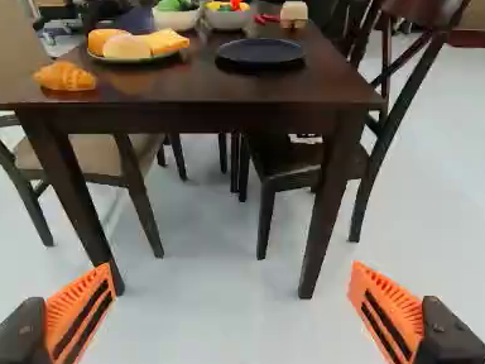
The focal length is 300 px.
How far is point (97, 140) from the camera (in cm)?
105.0
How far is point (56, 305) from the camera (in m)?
0.14
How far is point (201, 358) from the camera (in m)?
0.93
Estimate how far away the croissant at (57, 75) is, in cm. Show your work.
True size ≈ 12.9 cm
Edges: (33, 75), (94, 75)
Apparent size = 94 − 33 = 61 px
Distance = focal length × true size / apparent size = 300 × 12.9 / 61 = 63.4 cm
